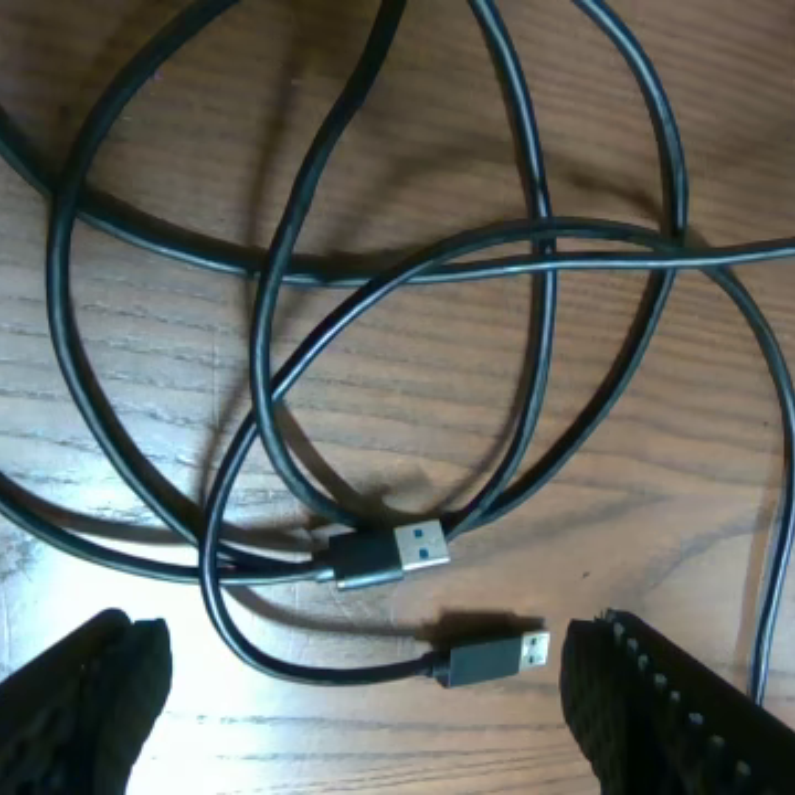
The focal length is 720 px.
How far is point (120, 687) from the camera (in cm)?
8.9
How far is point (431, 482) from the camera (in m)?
0.20
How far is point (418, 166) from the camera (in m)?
0.17
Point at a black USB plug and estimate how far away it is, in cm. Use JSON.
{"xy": [374, 559], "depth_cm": 18.5}
